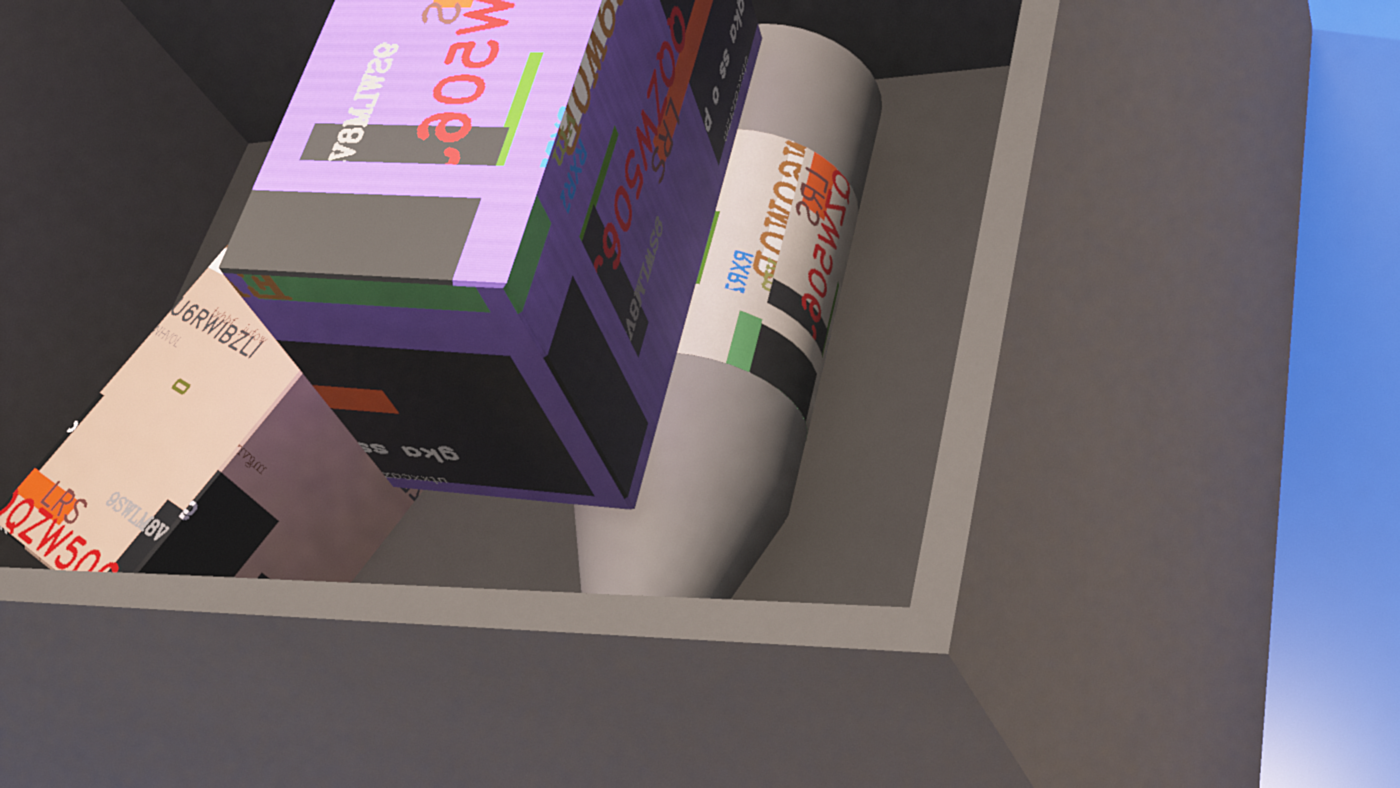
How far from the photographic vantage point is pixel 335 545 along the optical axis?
0.51 m

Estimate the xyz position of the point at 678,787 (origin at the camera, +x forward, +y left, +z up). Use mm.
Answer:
(247, 3, -58)

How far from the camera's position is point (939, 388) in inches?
18.56

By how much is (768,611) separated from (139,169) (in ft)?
1.57

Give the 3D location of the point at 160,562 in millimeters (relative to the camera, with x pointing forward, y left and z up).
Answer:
(461, 147, -46)

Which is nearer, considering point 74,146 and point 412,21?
point 412,21

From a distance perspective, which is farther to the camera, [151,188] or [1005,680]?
[151,188]

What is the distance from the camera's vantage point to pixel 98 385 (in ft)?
1.95

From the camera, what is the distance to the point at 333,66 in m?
0.38

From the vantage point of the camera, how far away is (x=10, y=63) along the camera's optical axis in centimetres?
56.1

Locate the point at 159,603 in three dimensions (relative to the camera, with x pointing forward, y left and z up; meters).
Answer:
(0.233, 0.074, -0.029)

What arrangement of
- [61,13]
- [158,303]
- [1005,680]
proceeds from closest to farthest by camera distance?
1. [1005,680]
2. [61,13]
3. [158,303]

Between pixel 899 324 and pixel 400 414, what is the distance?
0.16m

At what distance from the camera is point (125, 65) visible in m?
0.61

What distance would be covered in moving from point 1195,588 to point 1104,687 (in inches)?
2.92

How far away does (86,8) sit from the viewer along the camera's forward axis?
1.938 ft

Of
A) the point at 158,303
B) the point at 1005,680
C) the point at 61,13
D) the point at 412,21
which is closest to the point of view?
the point at 1005,680

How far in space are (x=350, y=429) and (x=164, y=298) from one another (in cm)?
24.5

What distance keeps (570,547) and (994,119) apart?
0.18m

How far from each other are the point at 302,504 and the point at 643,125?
166mm

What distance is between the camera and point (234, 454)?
18.39 inches

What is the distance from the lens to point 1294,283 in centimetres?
44.8

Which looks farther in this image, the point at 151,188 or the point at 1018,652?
the point at 151,188
